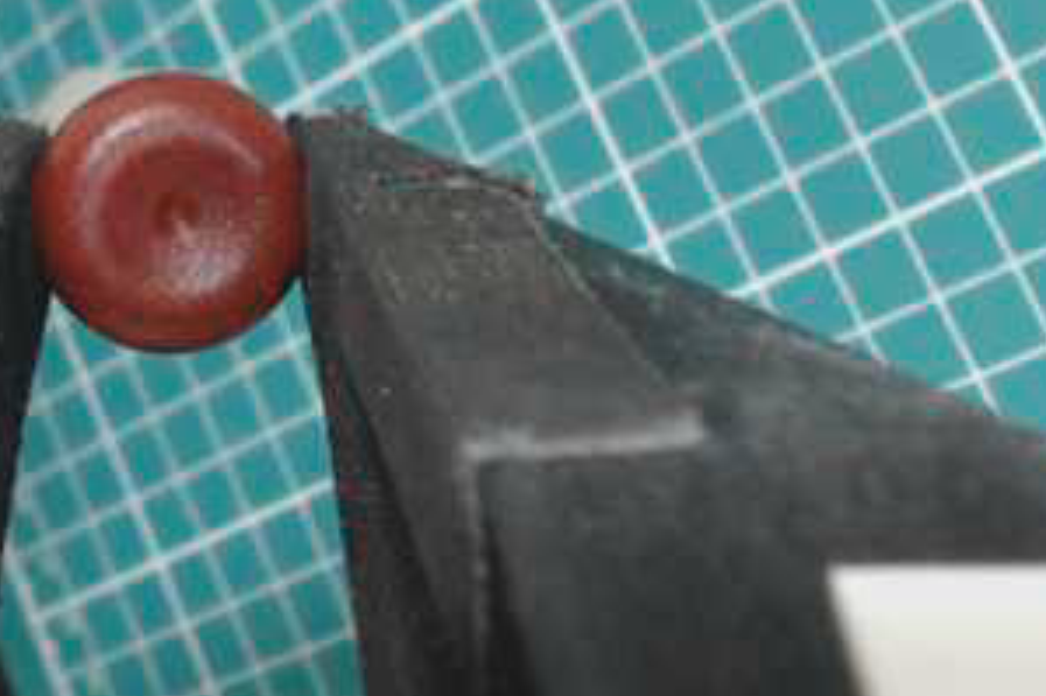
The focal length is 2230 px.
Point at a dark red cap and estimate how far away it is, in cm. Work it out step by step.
Pixel: (169, 211)
Edges: (167, 71), (167, 351)
Apparent size = 351 − 71 = 280 px
Real size ≈ 1.8 cm
Depth = focal length × real size / apparent size = 2230 × 1.8 / 280 = 14.3 cm
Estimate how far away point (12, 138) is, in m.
0.15
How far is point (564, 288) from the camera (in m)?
0.11
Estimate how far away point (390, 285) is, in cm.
10.7
